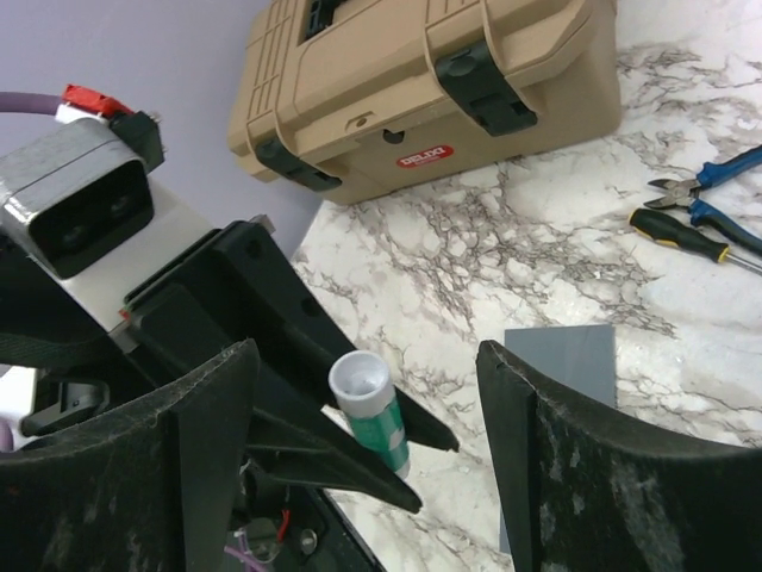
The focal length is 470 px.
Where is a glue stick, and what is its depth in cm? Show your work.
Location: (361, 384)
Edge pixels: (350, 428), (398, 404)
Span in the image = √((398 − 350)² + (428 − 404)²) = 54 px
Physical span ≈ 1.9 cm
Depth = focal length × physical span / span in the image = 470 × 1.9 / 54 = 16.5 cm
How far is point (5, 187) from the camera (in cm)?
13.4
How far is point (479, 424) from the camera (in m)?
0.502
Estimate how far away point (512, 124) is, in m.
0.439
